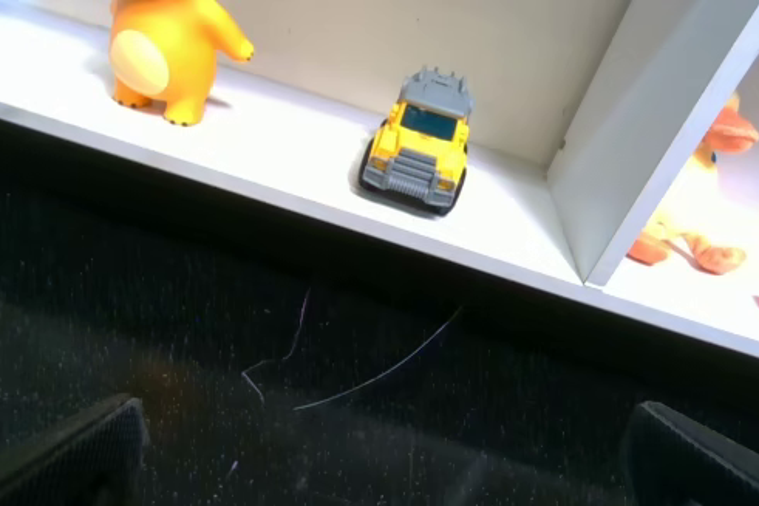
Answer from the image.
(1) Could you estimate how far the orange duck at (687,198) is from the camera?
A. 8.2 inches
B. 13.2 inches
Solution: B
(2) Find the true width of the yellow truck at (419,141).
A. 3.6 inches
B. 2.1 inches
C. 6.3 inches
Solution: B
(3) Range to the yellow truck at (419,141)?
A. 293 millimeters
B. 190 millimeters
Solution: A
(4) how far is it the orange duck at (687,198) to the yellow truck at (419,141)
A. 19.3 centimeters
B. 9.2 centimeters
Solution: A
